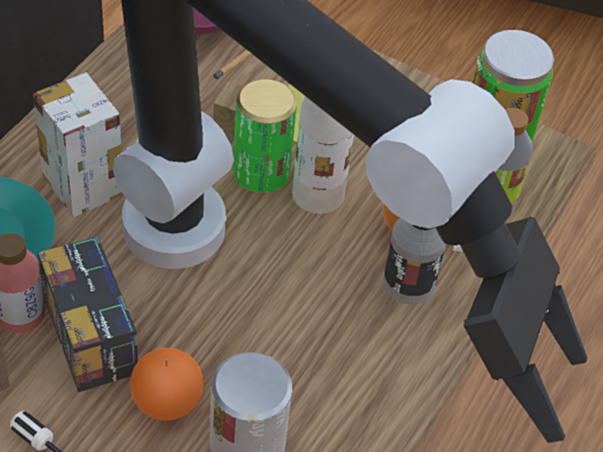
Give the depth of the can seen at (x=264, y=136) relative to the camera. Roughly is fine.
That's 1.4 m.

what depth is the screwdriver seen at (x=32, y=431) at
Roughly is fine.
I'd estimate 1.2 m.

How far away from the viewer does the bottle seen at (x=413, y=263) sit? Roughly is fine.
Approximately 1.3 m.

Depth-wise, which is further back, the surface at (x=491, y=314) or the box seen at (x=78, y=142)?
The box seen at (x=78, y=142) is deeper.

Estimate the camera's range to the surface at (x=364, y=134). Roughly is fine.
Roughly 1.1 m from the viewpoint.

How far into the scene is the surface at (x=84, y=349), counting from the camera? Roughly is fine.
About 1.2 m.

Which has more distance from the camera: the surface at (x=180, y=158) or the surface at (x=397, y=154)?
The surface at (x=180, y=158) lies farther out.

